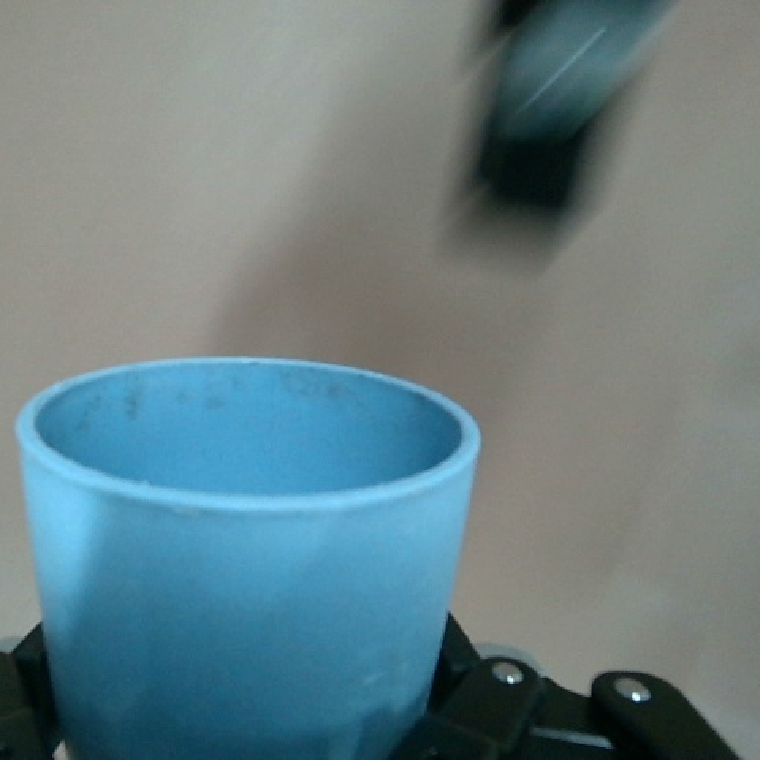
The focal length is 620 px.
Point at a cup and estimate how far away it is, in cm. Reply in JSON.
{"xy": [249, 521], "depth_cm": 9.2}
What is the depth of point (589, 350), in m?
0.553
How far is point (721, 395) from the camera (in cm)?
56.7
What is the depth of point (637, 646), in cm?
56.3
